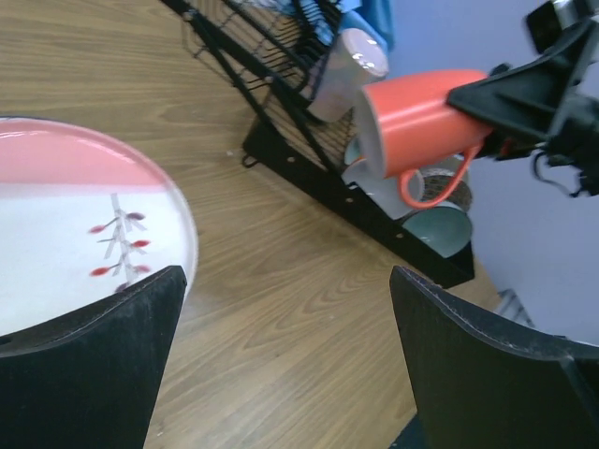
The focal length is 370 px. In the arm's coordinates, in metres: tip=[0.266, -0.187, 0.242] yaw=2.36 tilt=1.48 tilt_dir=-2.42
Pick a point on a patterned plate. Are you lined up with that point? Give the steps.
Patterned plate: at (96, 219)
Where the gripper would land if it went straight down: (138, 373)
Error right in the picture ≈ -0.070 m
Error up in the picture ≈ 0.104 m
Picture right, in the arm's axes = (cos(yaw), sin(yaw)) = (cos(2.36), sin(2.36)) = (-0.710, 0.704)
Picture up, in the arm's axes = (-sin(yaw), cos(yaw)) = (-0.704, -0.710)
Move = error right × picture right + error up × picture up = -0.070 × (-0.710, 0.704) + 0.104 × (-0.704, -0.710) = (-0.024, -0.123) m
Target = tip + move = (0.266, -0.187) + (-0.024, -0.123) = (0.242, -0.310) m
Length of the move = √((-0.024)² + (-0.123)²) = 0.125 m
Lined up (within 0.02 m)? 0.125 ≥ 0.02, so no
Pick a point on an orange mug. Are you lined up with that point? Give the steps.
Orange mug: at (410, 130)
Where the gripper would land if it went straight down: (138, 373)
Error right in the picture ≈ 0.110 m
Error up in the picture ≈ 0.156 m
Picture right, in the arm's axes = (cos(yaw), sin(yaw)) = (cos(2.36), sin(2.36)) = (-0.710, 0.704)
Picture up, in the arm's axes = (-sin(yaw), cos(yaw)) = (-0.704, -0.710)
Move = error right × picture right + error up × picture up = 0.110 × (-0.710, 0.704) + 0.156 × (-0.704, -0.710) = (-0.188, -0.033) m
Target = tip + move = (0.266, -0.187) + (-0.188, -0.033) = (0.078, -0.220) m
Length of the move = √((-0.188)² + (-0.033)²) = 0.191 m
Lined up (within 0.02 m)? 0.191 ≥ 0.02, so no
